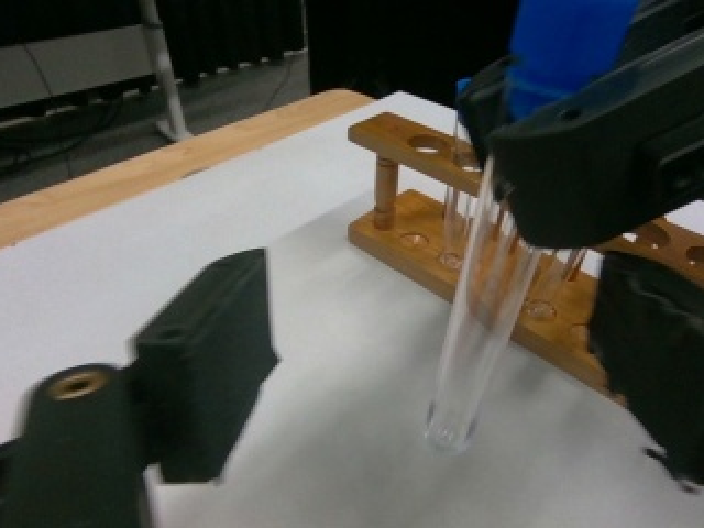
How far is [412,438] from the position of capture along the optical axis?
222mm

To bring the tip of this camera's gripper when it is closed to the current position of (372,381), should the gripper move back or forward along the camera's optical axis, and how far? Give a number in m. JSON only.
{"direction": "forward", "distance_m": 0.134}

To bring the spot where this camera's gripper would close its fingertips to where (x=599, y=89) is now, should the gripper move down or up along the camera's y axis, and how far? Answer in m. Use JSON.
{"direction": "up", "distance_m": 0.033}

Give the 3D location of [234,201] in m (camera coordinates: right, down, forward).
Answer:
(-0.089, -0.048, 0.375)

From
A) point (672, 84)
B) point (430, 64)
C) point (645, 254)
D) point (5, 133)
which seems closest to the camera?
point (672, 84)

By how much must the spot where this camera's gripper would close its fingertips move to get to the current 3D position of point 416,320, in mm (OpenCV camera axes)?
(20, 25, 167)

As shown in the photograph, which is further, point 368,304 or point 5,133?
point 5,133

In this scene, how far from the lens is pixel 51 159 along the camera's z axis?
66.24 inches

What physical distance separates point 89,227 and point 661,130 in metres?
0.36

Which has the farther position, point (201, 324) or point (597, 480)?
point (597, 480)

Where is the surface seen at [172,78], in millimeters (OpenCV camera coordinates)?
(-590, -616, 1626)

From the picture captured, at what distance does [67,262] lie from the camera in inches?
12.56

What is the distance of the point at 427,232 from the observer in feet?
1.05

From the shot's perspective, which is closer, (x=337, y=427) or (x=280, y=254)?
(x=337, y=427)

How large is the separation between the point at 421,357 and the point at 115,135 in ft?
6.20

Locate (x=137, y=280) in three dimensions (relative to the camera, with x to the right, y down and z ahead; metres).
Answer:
(-0.132, 0.010, 0.306)

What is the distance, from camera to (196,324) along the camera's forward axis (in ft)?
0.24

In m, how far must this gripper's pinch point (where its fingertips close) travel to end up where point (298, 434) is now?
0.14

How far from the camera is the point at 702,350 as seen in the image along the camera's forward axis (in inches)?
2.53

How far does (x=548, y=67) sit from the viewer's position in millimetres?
68

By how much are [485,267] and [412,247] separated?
0.22m

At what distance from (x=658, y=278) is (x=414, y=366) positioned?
182 millimetres

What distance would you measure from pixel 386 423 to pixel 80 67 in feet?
5.48

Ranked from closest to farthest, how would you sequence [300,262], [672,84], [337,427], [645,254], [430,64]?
[672,84] < [645,254] < [337,427] < [300,262] < [430,64]

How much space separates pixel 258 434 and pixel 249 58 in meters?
2.41

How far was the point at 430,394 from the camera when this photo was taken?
0.24m

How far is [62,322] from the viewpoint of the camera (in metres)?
0.28
